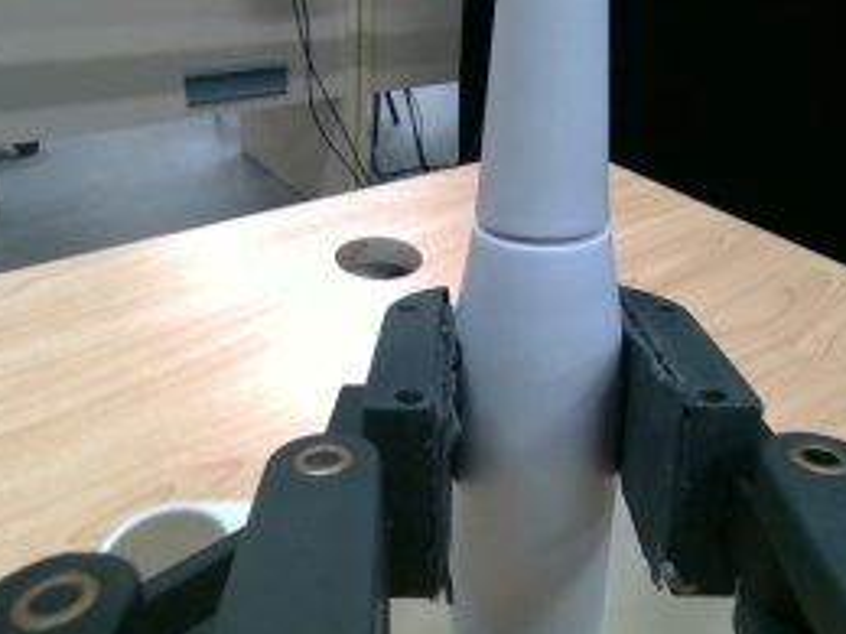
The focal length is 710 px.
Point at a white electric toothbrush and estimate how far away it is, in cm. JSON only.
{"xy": [538, 300], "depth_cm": 8.9}
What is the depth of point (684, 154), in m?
1.016
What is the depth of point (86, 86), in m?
1.213
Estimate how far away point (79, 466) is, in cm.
25.5
